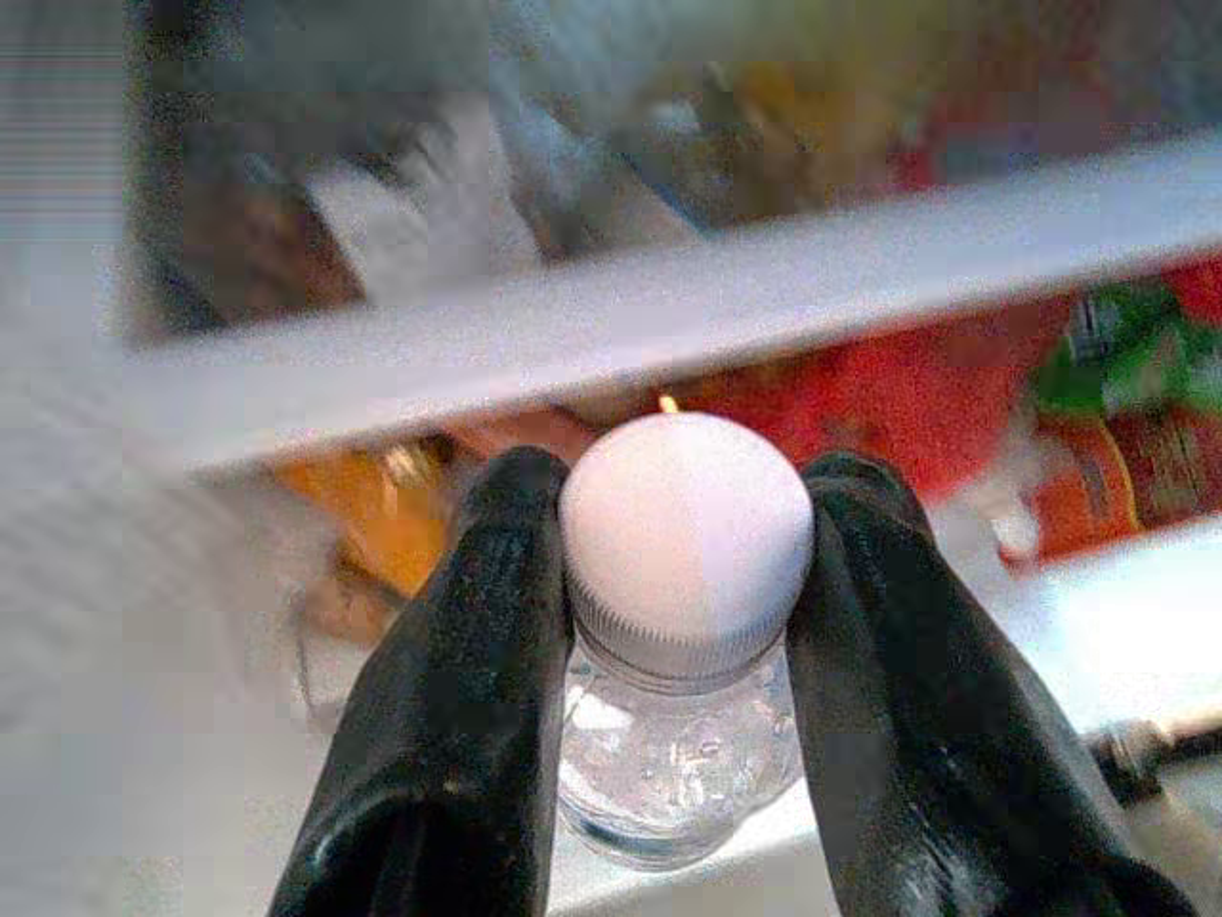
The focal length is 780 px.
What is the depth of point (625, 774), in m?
0.118
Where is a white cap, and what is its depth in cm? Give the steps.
Position in the image: (684, 511)
Edges: (686, 413), (686, 688)
Span in the image = 688 - 413 = 275 px
Real span: about 3.1 cm
Depth = focal length * real span / span in the image = 780 * 3.1 / 275 = 8.8 cm
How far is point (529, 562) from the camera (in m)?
0.075
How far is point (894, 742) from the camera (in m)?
0.061
